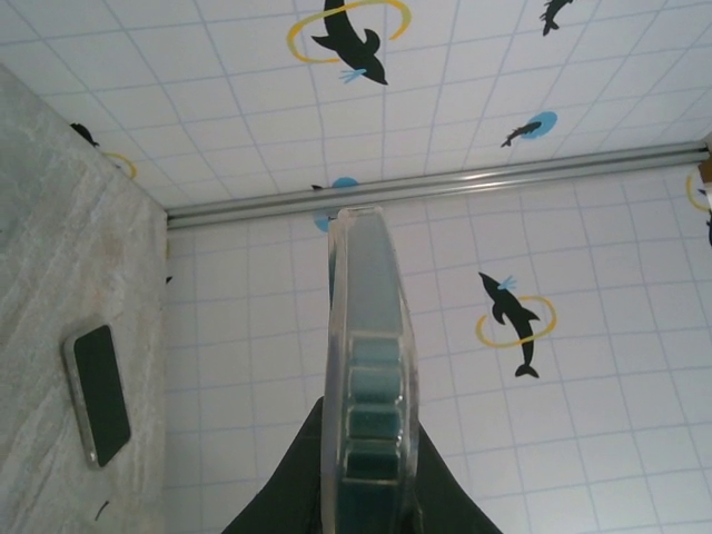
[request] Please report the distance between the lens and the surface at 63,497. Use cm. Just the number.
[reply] 41.5
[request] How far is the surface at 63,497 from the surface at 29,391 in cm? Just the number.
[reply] 11.4
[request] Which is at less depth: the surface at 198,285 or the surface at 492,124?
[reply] surface at 492,124
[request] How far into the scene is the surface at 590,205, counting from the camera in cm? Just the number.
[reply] 76.8
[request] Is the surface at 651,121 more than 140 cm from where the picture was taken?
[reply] No
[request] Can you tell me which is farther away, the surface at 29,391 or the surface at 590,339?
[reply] surface at 590,339
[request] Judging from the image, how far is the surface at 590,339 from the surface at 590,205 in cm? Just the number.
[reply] 23.9
